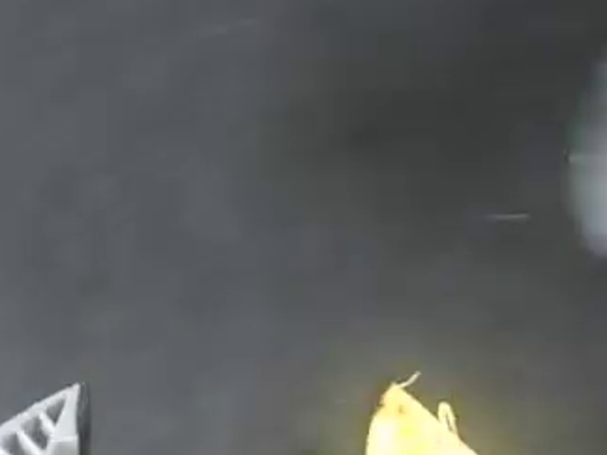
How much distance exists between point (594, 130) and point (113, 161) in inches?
4.35

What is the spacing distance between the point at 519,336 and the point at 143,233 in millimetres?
92

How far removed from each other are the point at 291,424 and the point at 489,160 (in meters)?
0.077

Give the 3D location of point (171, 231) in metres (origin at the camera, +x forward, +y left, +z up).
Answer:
(0.209, 0.032, -0.001)

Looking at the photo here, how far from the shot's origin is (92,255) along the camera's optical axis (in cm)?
21.1

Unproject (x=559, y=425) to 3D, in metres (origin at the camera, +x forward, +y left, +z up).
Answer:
(0.202, -0.057, -0.045)

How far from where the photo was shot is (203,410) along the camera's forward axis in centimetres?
20.8

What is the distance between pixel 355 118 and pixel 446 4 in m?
0.032

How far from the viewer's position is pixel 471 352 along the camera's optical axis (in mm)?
203

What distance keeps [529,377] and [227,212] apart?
7.9 cm

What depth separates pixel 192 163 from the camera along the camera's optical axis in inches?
8.22

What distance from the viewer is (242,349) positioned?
8.17 inches

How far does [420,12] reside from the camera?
20.4 centimetres

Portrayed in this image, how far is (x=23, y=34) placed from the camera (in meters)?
0.213

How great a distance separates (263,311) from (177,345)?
0.077 feet

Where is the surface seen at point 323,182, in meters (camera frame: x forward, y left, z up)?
(0.206, -0.004, 0.011)

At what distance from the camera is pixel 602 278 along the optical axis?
20.1 centimetres

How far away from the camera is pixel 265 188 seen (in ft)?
0.680
